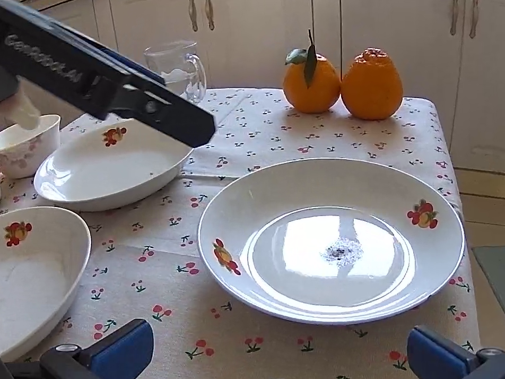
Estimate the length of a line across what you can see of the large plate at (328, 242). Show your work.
Real span ≈ 17.3 cm
Edges: (198, 241), (464, 241)
Apparent span = 464 − 198 = 266 px
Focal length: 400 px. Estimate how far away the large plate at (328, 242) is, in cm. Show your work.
Depth = focal length × real span ÷ apparent span = 400 × 17.3 ÷ 266 = 26.0 cm
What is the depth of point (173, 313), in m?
0.25
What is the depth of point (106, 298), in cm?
26.1
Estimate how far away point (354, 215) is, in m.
0.31
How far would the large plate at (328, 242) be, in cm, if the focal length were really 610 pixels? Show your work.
Depth = focal length × real span ÷ apparent span = 610 × 17.3 ÷ 266 = 39.7 cm
